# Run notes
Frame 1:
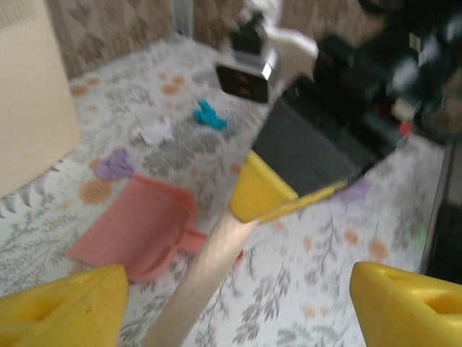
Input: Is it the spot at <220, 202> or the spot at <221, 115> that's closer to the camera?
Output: The spot at <220, 202> is closest.
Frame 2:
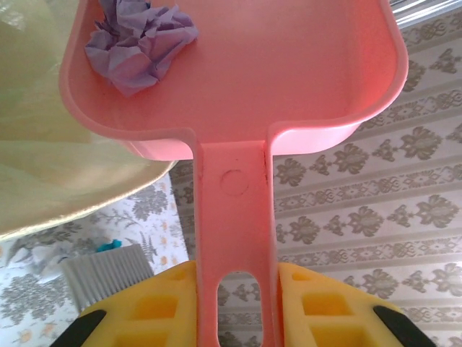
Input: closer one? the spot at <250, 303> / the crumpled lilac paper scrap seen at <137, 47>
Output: It's the crumpled lilac paper scrap seen at <137, 47>.
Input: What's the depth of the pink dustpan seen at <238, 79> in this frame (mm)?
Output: Its depth is about 135 mm.
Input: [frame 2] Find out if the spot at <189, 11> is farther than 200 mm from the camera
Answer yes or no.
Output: No
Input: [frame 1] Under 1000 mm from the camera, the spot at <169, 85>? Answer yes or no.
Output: Yes
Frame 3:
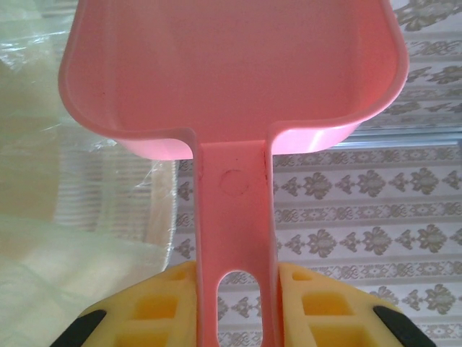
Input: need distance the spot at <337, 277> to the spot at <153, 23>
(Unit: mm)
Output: I get 686 mm.
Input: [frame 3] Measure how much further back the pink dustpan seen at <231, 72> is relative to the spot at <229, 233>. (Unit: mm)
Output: Roughly 47 mm.
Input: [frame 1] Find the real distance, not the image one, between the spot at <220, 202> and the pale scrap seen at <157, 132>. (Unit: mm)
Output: Approximately 155 mm.
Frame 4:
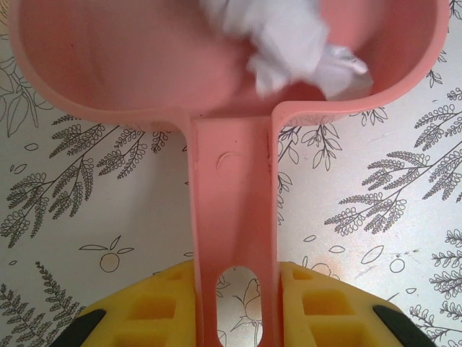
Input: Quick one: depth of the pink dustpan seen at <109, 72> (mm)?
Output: It's roughly 116 mm from the lens.
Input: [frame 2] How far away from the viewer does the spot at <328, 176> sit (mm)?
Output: Approximately 635 mm.
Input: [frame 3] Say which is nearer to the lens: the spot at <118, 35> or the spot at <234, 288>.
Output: The spot at <118, 35> is in front.
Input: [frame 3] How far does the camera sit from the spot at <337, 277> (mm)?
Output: About 671 mm.
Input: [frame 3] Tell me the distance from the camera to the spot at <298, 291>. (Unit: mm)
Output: 71 mm, roughly.
